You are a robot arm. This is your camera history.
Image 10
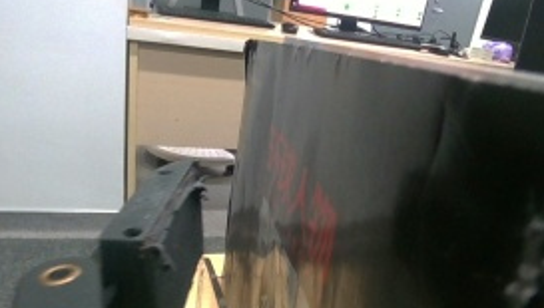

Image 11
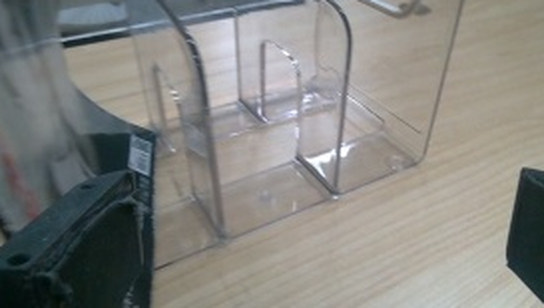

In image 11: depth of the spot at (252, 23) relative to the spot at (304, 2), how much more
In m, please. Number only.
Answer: 0.07
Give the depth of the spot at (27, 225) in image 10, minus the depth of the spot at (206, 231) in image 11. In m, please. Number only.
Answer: 1.20
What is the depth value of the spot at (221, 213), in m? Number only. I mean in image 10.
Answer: 1.75
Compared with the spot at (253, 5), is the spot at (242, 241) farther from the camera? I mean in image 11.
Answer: Nope
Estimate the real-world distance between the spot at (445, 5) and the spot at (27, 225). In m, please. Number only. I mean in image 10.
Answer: 2.34
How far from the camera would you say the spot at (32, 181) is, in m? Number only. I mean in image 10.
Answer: 1.42
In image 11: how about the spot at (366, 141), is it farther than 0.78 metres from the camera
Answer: Nope
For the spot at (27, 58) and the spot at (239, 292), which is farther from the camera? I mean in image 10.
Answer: spot at (27, 58)
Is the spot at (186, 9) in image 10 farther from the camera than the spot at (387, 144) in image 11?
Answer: Yep
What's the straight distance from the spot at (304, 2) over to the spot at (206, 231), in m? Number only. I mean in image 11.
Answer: 0.15
